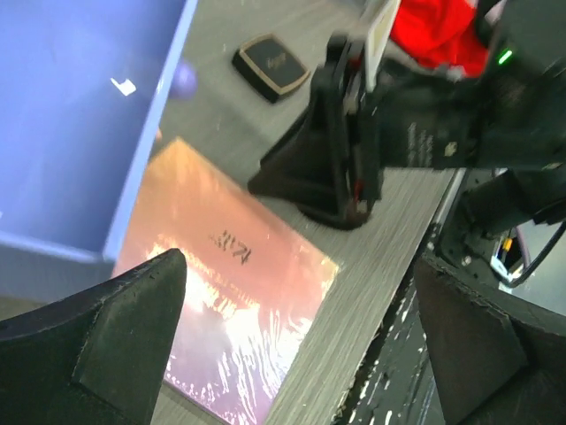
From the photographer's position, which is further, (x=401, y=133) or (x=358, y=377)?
(x=358, y=377)

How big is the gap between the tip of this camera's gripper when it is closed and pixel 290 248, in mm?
166

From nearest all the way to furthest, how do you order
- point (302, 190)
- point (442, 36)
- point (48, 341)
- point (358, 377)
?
point (48, 341) → point (302, 190) → point (358, 377) → point (442, 36)

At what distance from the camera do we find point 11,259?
11.8 cm

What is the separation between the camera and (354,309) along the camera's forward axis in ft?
1.086

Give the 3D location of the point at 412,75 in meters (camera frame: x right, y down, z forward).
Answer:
(0.077, -0.081, 0.222)

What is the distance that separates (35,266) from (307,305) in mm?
209

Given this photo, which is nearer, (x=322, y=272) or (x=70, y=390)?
(x=70, y=390)

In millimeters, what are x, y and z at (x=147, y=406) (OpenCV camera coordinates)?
(-40, 58, 115)

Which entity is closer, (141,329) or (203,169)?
(141,329)

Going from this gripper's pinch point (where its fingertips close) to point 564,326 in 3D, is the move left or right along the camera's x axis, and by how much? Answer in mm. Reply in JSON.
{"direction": "right", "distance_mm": 52}

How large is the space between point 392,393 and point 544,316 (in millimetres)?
266

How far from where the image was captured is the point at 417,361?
337mm

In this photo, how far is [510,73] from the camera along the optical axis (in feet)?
0.495

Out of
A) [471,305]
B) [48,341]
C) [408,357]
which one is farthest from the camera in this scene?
[408,357]

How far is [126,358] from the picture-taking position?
0.101 metres

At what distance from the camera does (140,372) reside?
11.0 centimetres

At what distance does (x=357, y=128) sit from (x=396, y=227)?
21.1 cm

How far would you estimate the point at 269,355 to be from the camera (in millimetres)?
268

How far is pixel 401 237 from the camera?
39.6 centimetres

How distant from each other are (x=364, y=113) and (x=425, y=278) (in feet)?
0.331

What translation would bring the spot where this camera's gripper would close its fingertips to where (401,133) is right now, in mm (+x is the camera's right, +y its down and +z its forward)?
(62, -64, 66)

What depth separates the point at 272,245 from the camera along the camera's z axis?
306mm

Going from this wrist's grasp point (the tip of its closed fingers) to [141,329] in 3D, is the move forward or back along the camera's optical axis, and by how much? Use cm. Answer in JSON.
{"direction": "back", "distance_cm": 3.9}

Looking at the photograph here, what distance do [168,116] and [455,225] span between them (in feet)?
1.073

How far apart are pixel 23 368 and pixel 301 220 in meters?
0.287

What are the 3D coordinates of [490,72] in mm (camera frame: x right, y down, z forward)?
(94, -63, 167)
